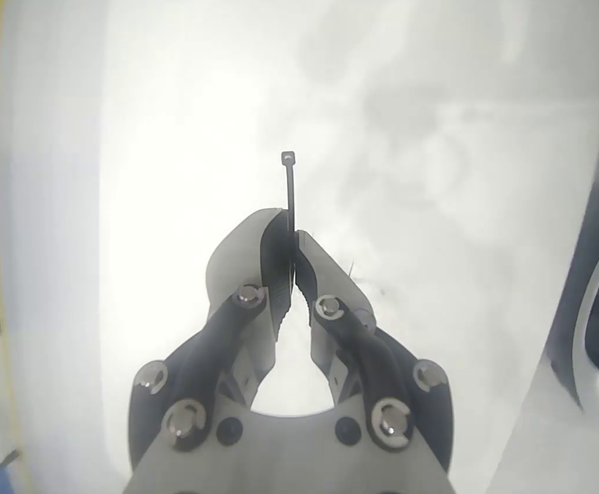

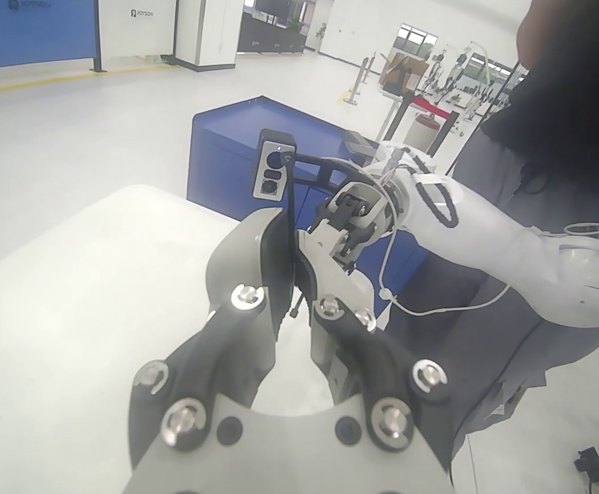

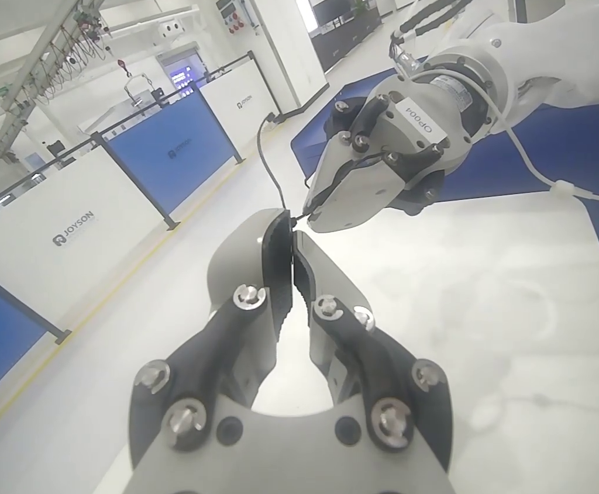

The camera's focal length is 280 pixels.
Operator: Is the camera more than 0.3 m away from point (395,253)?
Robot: Yes.
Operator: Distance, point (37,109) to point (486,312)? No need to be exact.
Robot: 5.91 m.
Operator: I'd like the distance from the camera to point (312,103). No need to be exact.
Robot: 4.51 m.
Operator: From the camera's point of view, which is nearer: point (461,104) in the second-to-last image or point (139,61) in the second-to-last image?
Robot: Point (139,61) in the second-to-last image.
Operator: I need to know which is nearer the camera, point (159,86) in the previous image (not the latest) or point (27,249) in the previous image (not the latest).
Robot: Point (27,249) in the previous image (not the latest).
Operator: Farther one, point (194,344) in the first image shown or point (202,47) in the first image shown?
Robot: Point (202,47) in the first image shown.
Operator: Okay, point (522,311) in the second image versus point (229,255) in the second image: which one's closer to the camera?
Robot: Point (229,255) in the second image.
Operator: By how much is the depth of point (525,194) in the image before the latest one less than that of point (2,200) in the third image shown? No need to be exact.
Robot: 1.59 m.
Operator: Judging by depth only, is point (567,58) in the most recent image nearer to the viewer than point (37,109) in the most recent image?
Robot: Yes.
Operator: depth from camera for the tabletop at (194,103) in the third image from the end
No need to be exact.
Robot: 0.34 m.
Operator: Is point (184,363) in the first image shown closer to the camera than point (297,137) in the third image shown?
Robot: Yes.
